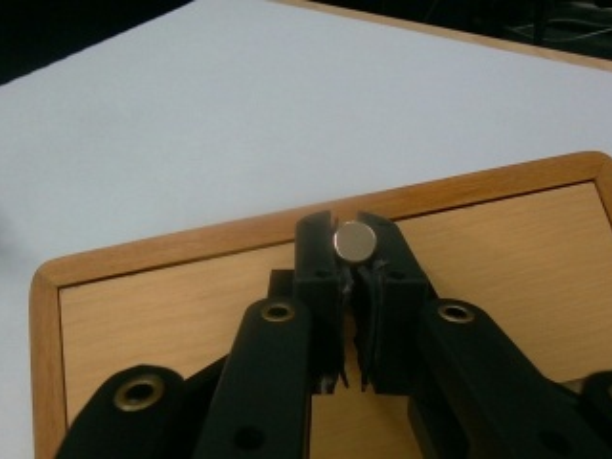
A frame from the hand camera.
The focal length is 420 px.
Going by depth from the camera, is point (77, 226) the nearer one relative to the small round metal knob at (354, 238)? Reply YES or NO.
NO
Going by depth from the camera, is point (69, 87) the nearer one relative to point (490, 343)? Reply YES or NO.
NO
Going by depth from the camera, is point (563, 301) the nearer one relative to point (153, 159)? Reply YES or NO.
YES
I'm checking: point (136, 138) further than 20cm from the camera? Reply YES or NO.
YES
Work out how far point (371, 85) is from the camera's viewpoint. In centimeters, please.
31.7cm
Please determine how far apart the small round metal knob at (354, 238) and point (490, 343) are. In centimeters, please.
3.5cm
